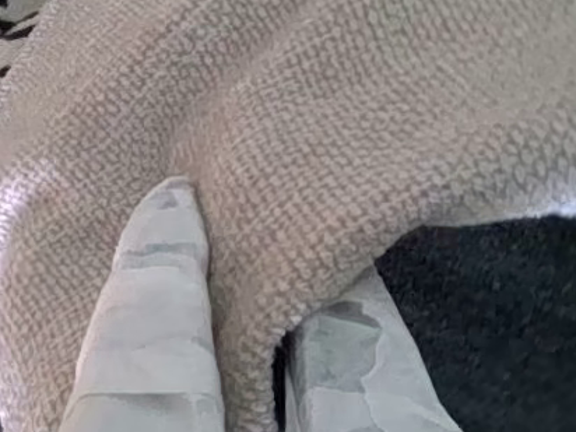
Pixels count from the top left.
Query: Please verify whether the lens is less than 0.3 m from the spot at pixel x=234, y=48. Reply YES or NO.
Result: YES.
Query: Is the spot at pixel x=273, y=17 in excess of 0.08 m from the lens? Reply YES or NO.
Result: YES.
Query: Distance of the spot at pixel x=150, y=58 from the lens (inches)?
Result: 5.9 in.
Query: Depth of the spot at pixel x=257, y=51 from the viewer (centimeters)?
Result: 14.8 cm.
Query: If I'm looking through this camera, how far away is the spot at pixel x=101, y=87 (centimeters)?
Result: 15.0 cm.
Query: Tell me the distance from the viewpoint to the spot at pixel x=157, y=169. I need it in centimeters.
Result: 14.6 cm.
